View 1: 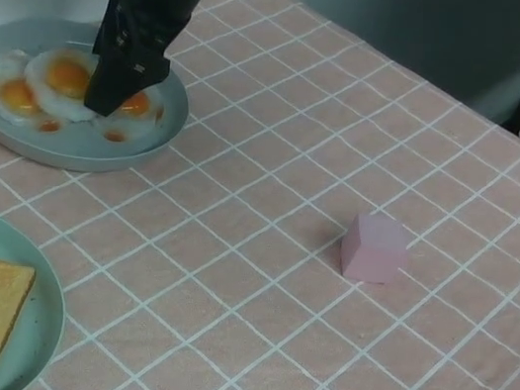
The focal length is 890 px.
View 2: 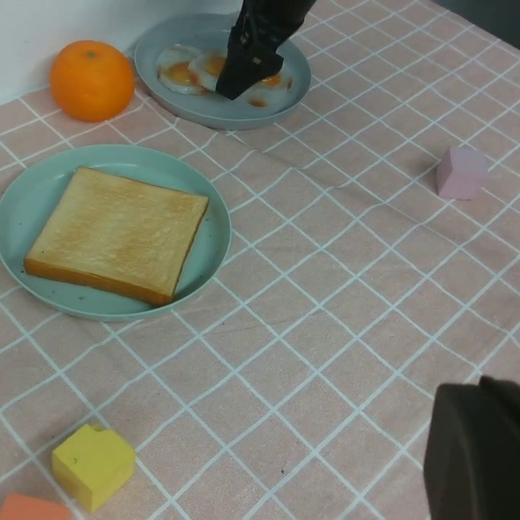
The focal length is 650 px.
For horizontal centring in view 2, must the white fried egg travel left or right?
Right.
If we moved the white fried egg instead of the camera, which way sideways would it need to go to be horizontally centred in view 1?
Right.
